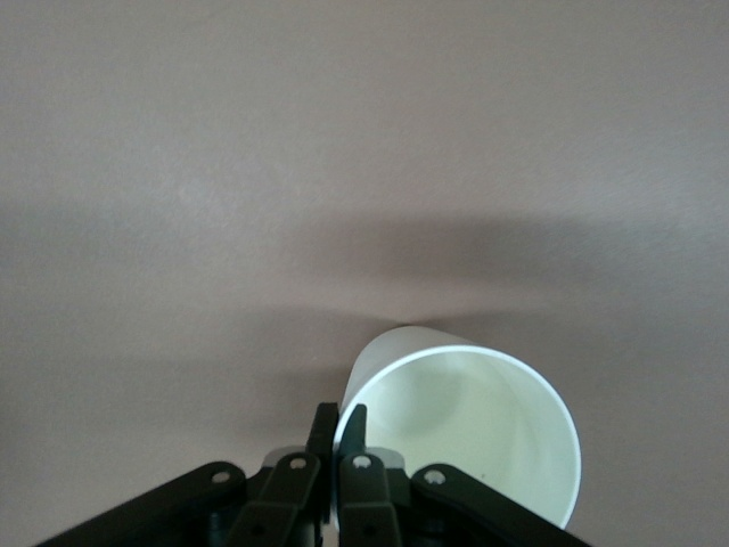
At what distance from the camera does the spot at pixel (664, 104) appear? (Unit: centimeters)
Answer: 20.5 cm.
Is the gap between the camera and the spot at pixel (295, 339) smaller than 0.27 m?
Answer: Yes.
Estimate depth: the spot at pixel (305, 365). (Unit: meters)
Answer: 0.218 m.
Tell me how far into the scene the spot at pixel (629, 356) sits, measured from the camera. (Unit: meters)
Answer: 0.221 m.
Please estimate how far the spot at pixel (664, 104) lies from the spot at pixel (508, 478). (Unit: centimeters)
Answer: 18.3 cm.
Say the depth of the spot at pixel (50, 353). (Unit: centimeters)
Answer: 21.5 cm.
